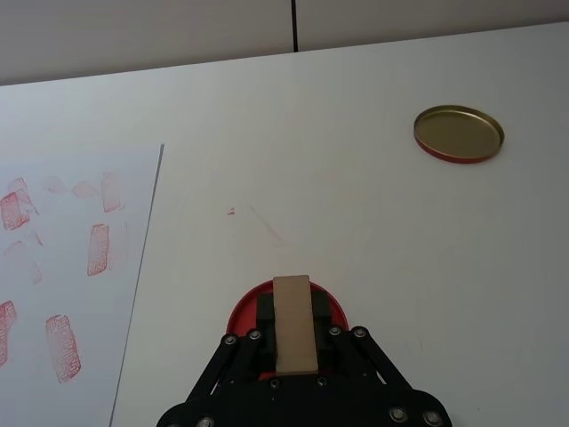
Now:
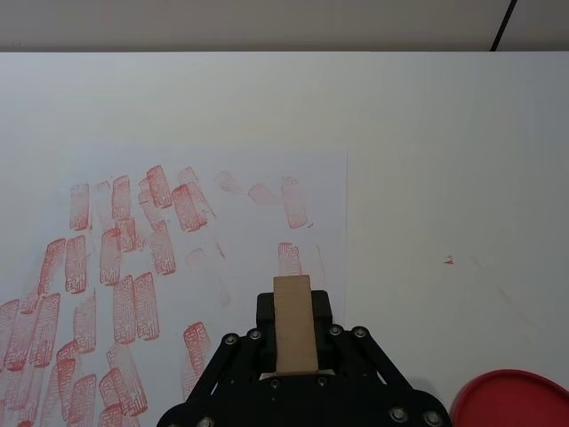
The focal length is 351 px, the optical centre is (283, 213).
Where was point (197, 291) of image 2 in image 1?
[13, 277]
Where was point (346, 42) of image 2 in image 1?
[172, 57]
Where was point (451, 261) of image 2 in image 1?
[233, 211]
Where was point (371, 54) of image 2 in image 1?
[192, 65]
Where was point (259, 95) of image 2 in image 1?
[90, 110]
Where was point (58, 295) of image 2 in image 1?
out of view
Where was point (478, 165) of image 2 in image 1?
[267, 138]
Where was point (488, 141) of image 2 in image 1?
[278, 119]
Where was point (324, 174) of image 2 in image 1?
[138, 165]
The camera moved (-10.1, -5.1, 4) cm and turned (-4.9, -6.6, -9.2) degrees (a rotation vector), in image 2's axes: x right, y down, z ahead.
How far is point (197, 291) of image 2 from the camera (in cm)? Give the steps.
Same point in image 1: (13, 277)
Lens distortion: small
Without the rotation = (13, 277) rotated by (4.9, 6.6, 9.2) degrees = (70, 206)
Parallax in x = 70 - 197 = -127 px
Pixels from centre = 70 - 283 = -213 px
Depth = (focal length · move right - pixels from centre · move ahead) / parallax = (351 · (-10.1) - (-213) · 4) / (-127) = (-3545.1 - (-852)) / (-127) = -2693.1 / (-127) = 21.2 cm
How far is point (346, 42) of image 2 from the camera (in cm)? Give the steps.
Same point in image 1: (172, 57)
Lens distortion: small
Without the rotation = (172, 57) rotated by (4.9, 6.6, 9.2) degrees = (240, 11)
Parallax in x = 240 - 346 = -106 px
Pixels from centre = 240 - 283 = -43 px
Depth = (focal length · move right - pixels from centre · move ahead) / parallax = (351 · (-10.1) - (-43) · 4) / (-106) = (-3545.1 - (-172)) / (-106) = -3373.1 / (-106) = 31.8 cm
